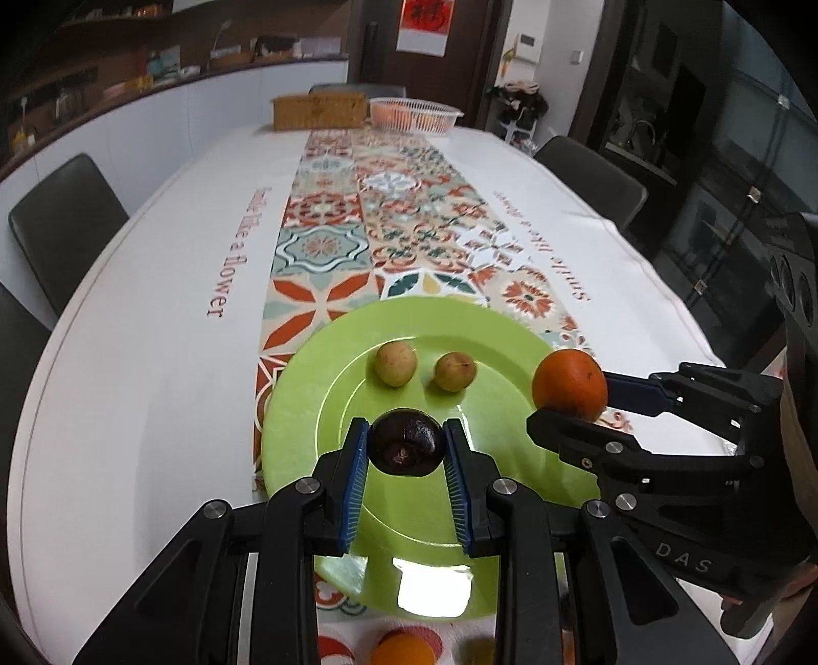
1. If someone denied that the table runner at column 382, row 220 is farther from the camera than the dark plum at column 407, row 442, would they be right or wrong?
Wrong.
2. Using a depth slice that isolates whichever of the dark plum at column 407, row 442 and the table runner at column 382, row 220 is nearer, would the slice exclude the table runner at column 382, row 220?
Yes.
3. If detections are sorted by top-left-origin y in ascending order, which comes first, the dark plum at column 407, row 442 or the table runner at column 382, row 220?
The table runner.
